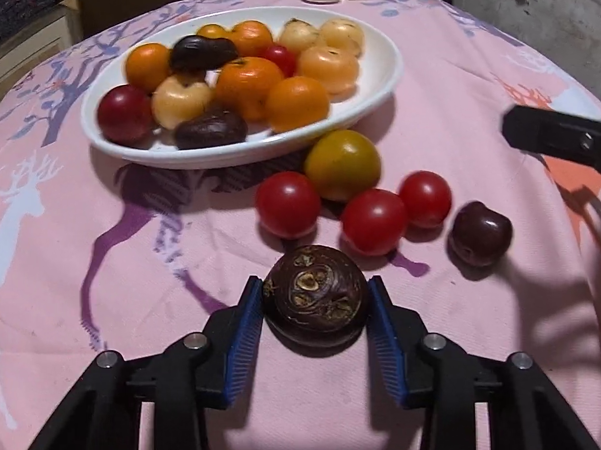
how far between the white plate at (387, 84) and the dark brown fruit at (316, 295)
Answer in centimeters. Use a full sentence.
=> Measured in 3D, the distance from the white plate at (387, 84) to the dark brown fruit at (316, 295) is 13.2 centimeters.
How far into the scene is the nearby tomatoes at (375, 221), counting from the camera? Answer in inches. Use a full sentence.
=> The nearby tomatoes at (375, 221) appears at a camera distance of 4.9 inches.
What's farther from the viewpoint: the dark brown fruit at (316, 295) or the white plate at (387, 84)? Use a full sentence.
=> Of the dark brown fruit at (316, 295) and the white plate at (387, 84), the one sitting further away is the white plate.
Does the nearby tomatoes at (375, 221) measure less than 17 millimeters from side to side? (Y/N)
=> N
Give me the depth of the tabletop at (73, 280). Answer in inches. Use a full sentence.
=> The tabletop at (73, 280) appears at a camera distance of 4.9 inches.
